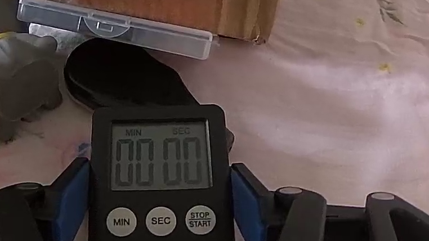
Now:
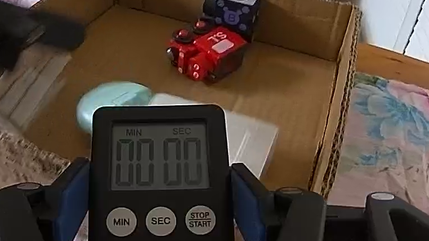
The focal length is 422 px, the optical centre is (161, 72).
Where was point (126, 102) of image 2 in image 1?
out of view
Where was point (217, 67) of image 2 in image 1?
out of view
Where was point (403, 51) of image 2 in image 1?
out of view
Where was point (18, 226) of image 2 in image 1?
on the gripper
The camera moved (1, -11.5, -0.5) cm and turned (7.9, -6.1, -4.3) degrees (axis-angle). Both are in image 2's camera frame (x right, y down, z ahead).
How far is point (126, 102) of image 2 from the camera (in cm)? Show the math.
Match in image 1: out of view, so can't triangulate
Estimated depth ≈ 28.6 cm
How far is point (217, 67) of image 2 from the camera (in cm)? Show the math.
Match in image 1: out of view, so can't triangulate
Estimated depth ≈ 33.6 cm
